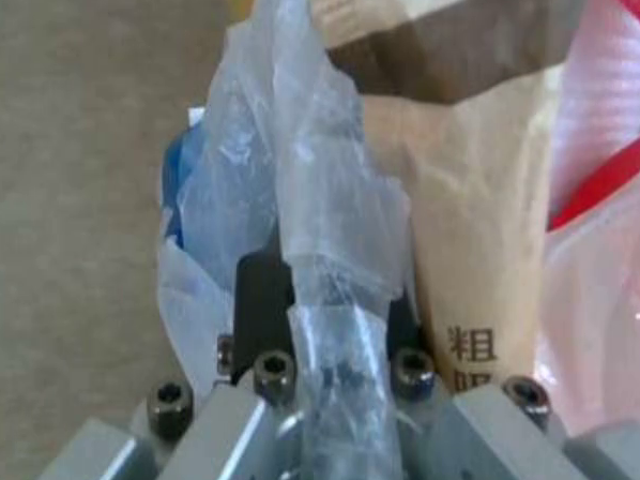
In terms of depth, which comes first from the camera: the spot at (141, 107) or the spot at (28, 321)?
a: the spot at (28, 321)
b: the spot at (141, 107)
a
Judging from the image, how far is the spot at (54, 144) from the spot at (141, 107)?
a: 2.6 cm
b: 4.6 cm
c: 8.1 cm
c
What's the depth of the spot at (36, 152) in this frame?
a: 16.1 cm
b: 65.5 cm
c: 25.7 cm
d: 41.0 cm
d
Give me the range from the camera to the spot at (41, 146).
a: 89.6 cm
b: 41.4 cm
b
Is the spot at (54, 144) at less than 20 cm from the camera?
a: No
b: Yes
a
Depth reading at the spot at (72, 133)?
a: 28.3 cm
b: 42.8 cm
b
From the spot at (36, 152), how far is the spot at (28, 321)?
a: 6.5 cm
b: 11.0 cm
b
